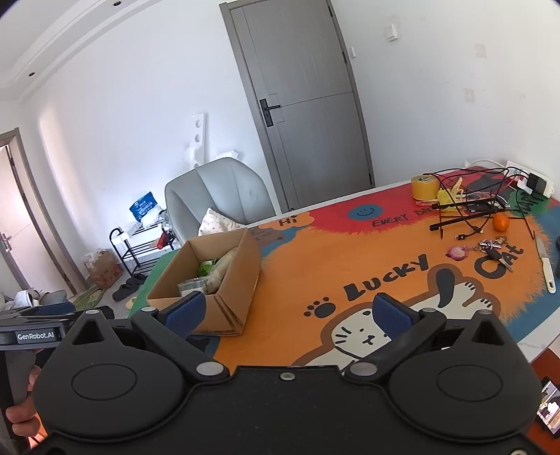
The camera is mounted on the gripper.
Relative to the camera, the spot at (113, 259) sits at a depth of 2.36 m.
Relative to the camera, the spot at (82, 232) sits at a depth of 2.26 m.
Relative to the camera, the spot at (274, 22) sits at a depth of 1.62 m.
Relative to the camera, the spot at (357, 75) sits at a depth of 1.78 m.
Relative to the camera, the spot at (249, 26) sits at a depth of 1.62 m.
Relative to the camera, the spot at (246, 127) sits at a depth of 2.01 m.
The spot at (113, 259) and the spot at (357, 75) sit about 2.95 m from each other.
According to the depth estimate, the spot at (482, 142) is 0.76 m from the camera.
